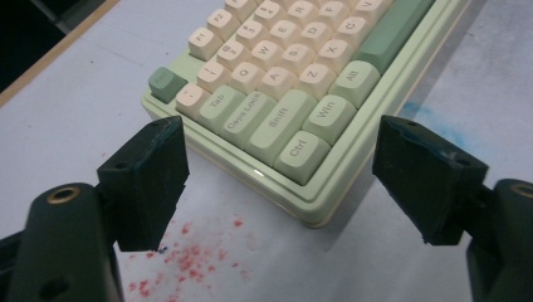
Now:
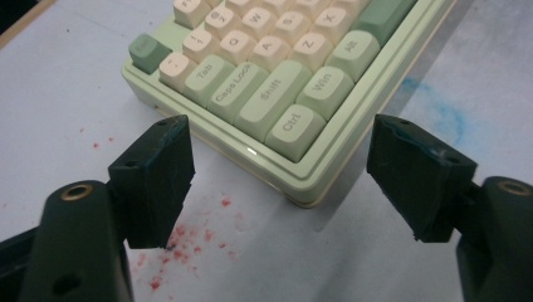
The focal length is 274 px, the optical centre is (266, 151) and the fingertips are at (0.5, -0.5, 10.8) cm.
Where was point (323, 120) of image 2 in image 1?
[328, 145]
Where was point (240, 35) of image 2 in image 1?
[250, 67]
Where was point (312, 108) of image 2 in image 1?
[317, 135]
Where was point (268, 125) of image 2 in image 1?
[276, 150]
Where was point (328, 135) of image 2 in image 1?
[333, 159]
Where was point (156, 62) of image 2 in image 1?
[173, 92]
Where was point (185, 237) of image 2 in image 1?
[200, 256]
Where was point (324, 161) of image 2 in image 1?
[330, 184]
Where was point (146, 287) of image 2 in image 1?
out of view
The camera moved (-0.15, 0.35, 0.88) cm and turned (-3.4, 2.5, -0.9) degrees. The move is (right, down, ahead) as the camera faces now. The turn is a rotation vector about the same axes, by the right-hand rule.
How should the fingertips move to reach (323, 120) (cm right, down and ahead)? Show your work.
Match in image 1: (328, 145)
Lens distortion: small
Without the rotation = (328, 145) rotated by (3.4, -2.5, 0.9) degrees = (316, 130)
Disparity in y = 130 - 120 = 10 px
Pixels from centre = 130 - 151 = -21 px
Depth = (focal length * move down - pixels from centre * move ahead) / disparity = (274 * 0.35 - (-21) * 0.88) / 10 = (95.9 - (-18.48)) / 10 = 114.38 / 10 = 11.4 cm
Right of the camera = (x - centre x) * depth / focal length = (323 - 266) * 11.4 / 274 = 2.4 cm
Down from the camera = (y - centre y) * depth / focal length = (120 - 151) * 11.4 / 274 = -1.3 cm
From the fingertips = (right, down, depth) - fingertips = (2.4, -1.3, 11.4) - (0.5, -0.5, 10.8) = (1.9, -0.8, 0.6) cm
Is that point where the fingertips would close? maybe
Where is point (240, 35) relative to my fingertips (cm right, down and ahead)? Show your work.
Match in image 1: (250, 67)
Lens distortion: small
Without the rotation = (250, 67) rotated by (3.4, -2.5, 0.9) degrees = (239, 48)
Disparity in y = 48 - 35 = 13 px
Pixels from centre = 48 - 151 = -103 px
Depth = (focal length * move down - pixels from centre * move ahead) / disparity = (274 * 0.35 - (-103) * 0.88) / 13 = (95.9 - (-90.64)) / 13 = 186.54 / 13 = 14.3 cm
Right of the camera = (x - centre x) * depth / focal length = (240 - 266) * 14.3 / 274 = -1.4 cm
Down from the camera = (y - centre y) * depth / focal length = (35 - 151) * 14.3 / 274 = -6.1 cm
From the fingertips = (right, down, depth) - fingertips = (-1.4, -6.1, 14.3) - (0.5, -0.5, 10.8) = (-1.9, -5.6, 3.5) cm
Is that point where the fingertips would close? no
